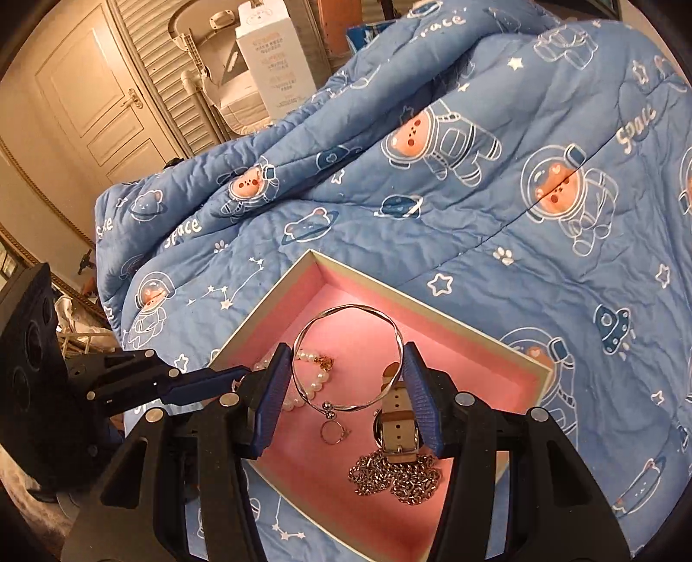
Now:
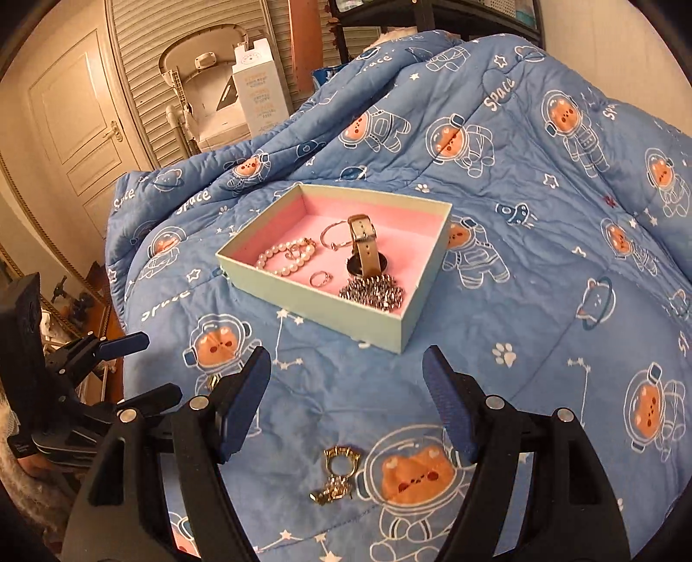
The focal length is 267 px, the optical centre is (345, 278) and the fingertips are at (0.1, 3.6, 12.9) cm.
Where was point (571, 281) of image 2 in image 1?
[632, 458]
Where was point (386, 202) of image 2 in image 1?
[446, 325]
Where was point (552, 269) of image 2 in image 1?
[622, 439]
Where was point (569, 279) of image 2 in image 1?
[632, 455]
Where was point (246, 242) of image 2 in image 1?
[242, 343]
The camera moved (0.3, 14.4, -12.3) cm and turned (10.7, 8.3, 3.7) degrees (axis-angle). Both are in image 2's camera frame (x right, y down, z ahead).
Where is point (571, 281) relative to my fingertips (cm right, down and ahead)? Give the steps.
Match in image 1: (632, 458)
Lens distortion: too large to triangulate
Depth by eye ≈ 19.8 cm
Right of the camera ≈ 23.0 cm
Down from the camera ≈ 0.3 cm
Offset = (right, down, depth) − fingertips = (23.0, 0.3, 19.8) − (0.1, 3.6, 12.9) = (22.9, -3.3, 6.9) cm
Would the fingertips close on that exact spot? no
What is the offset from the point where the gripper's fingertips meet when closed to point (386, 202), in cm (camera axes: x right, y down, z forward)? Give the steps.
Match in image 1: (446, 325)
Lens distortion: small
Without the rotation = (446, 325) rotated by (-10.7, -8.3, -3.7) degrees = (412, 370)
Shift in y = 370 − 202 = 168 px
Pixels from centre = 370 − 278 = 92 px
Depth = (focal length × move down − pixels from centre × move ahead) / shift = (267 × 14.4 − 92 × (-12.3)) / 168 = (3844.8 − (-1131.6)) / 168 = 4976.4 / 168 = 29.6 cm
Right of the camera ≈ 4.8 cm
Down from the camera ≈ -8.8 cm
Offset = (right, down, depth) − fingertips = (4.8, -8.8, 29.6) − (0.1, 3.6, 12.9) = (4.7, -12.4, 16.7) cm
Would the fingertips close on that exact spot? no
